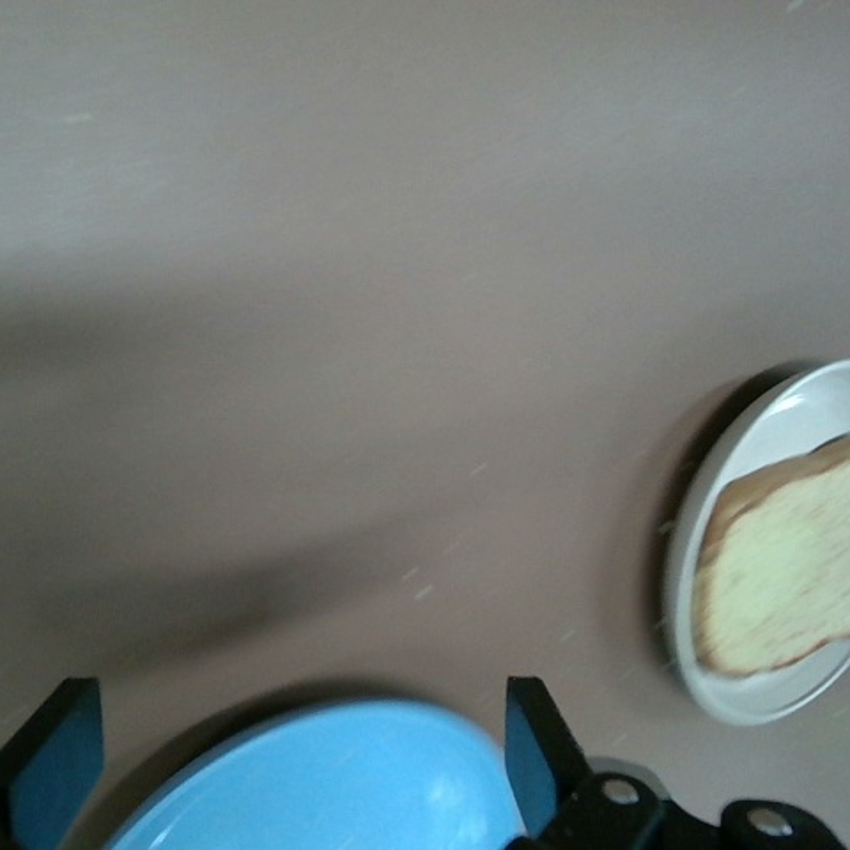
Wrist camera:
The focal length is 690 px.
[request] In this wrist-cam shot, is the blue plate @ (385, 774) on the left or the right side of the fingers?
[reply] To bring the tool in line with the blue plate @ (385, 774), nudge it right.
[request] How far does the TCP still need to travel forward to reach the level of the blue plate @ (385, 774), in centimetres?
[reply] The fingertips would come level with the blue plate @ (385, 774) after a forward move of 11 centimetres.
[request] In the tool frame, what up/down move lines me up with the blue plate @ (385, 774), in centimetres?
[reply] For the arm to point straight at the blue plate @ (385, 774), its up/down shift in the gripper's frame is 9 centimetres down.
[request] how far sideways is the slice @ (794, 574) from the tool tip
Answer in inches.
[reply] The side offset from the fingertips to the slice @ (794, 574) works out to 10 inches to the right.
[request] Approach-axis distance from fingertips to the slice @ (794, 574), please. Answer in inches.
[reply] The approach depth from the fingertips to the slice @ (794, 574) is about 8 inches.
